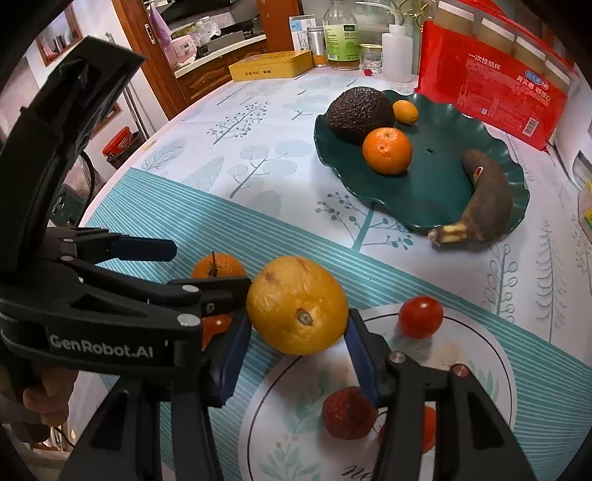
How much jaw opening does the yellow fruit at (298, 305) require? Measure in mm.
51 millimeters

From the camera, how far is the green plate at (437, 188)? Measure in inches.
6.8 inches

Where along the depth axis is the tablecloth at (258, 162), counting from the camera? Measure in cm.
22.8 centimeters

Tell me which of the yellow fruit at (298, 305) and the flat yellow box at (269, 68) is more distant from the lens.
The flat yellow box

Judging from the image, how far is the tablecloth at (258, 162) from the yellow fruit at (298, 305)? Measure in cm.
18.2 centimeters

